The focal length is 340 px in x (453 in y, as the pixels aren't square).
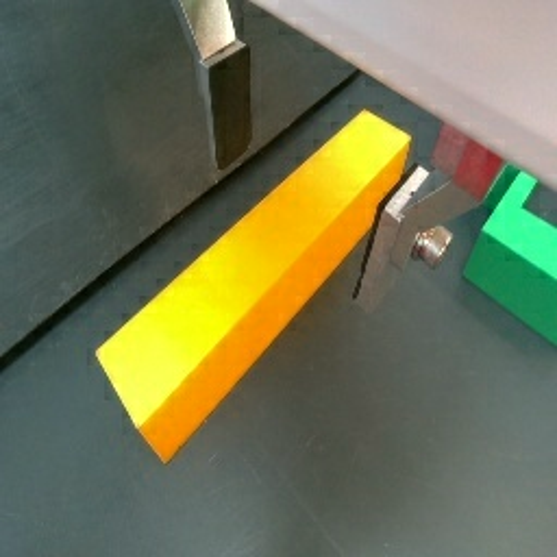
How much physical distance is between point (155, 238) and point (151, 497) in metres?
0.127

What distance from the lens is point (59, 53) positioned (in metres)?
0.197

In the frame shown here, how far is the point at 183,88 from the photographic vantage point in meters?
0.234

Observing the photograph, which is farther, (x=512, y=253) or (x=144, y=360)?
(x=512, y=253)

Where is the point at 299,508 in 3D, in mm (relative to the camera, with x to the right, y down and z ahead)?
(12, 75, 150)

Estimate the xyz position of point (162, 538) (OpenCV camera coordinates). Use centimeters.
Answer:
(-4.8, 8.4, 14.7)

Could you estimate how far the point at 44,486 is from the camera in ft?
0.521

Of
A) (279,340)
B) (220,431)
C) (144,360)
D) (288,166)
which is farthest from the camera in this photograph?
(288,166)

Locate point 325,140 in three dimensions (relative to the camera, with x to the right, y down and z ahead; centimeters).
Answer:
(4.4, -8.7, 28.0)

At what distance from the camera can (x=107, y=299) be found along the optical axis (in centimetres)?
21.0

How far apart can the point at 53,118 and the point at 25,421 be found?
0.127 m

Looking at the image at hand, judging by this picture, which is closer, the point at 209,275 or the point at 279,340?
the point at 209,275

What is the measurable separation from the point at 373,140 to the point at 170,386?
0.163m

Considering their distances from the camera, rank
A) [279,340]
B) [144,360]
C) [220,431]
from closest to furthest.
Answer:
[144,360] < [220,431] < [279,340]

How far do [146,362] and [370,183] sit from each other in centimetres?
14.2

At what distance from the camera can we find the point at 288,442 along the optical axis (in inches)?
6.46

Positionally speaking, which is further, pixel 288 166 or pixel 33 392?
pixel 288 166

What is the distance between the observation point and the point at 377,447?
0.161 metres

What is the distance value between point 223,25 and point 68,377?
0.515ft

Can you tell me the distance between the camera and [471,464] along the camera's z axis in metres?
0.155

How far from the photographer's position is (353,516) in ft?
0.483

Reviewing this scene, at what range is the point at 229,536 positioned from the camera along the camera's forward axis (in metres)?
0.146

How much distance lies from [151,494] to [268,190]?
0.166 m
